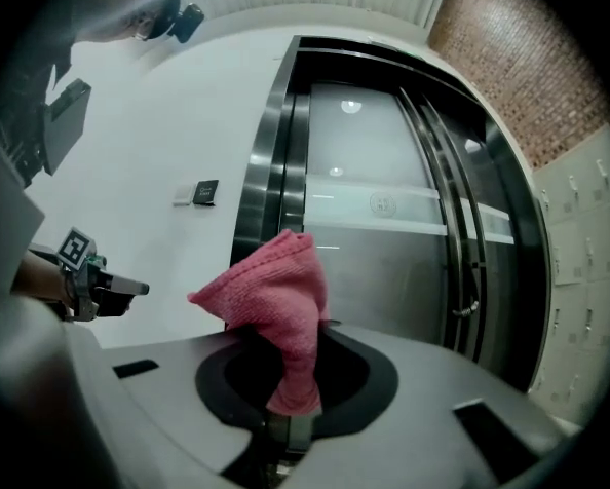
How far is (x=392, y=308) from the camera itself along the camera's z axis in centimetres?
54.2

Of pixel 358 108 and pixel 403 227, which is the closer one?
pixel 403 227

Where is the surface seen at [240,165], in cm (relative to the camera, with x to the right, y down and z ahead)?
(-22.4, -27.6, 48.4)

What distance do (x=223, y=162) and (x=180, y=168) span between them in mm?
201

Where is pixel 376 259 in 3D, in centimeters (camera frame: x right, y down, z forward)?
(27.8, 5.9, 57.7)

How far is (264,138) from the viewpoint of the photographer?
1.475 feet

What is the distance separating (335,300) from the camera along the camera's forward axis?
1.800 ft

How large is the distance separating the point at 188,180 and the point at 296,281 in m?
0.634

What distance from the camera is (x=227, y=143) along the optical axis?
503 mm

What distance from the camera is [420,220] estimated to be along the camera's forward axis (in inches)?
24.02

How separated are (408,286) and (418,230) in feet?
0.808

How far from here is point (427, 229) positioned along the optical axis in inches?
23.71

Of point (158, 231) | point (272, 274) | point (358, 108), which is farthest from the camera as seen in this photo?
point (358, 108)

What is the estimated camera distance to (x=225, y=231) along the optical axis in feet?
1.442

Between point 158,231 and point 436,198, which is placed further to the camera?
point 436,198

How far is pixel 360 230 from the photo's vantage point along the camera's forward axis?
1.961 ft

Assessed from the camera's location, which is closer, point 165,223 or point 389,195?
point 165,223

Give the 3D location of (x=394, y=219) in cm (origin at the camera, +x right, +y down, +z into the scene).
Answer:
(38.2, -10.5, 60.7)

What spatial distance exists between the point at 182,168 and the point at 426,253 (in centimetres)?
107.6

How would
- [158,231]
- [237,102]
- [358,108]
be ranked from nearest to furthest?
[158,231]
[237,102]
[358,108]

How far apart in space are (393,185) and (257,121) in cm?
66.6

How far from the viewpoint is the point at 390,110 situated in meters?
0.775

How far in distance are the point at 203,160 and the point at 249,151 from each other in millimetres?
185
